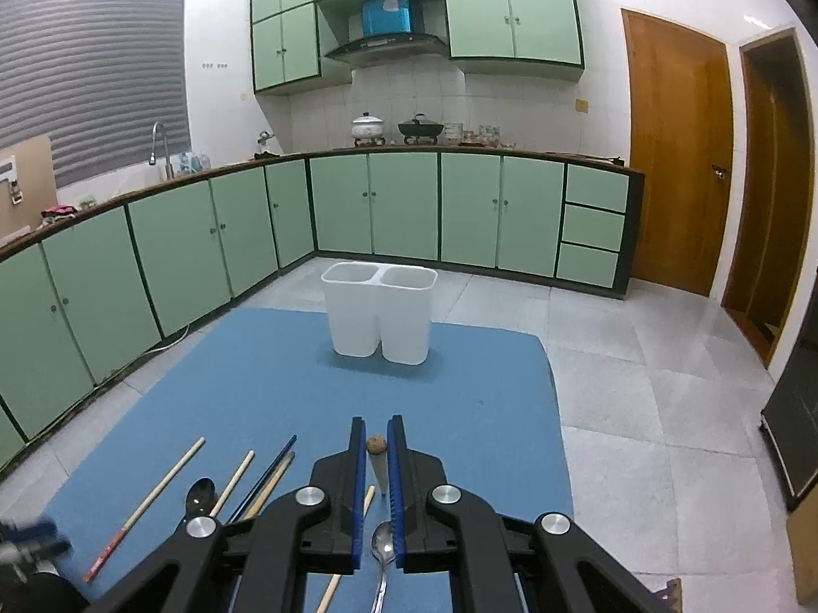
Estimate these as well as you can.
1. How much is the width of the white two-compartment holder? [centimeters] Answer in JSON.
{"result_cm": 14.4}
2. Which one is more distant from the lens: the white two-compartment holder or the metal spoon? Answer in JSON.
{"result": "white two-compartment holder"}
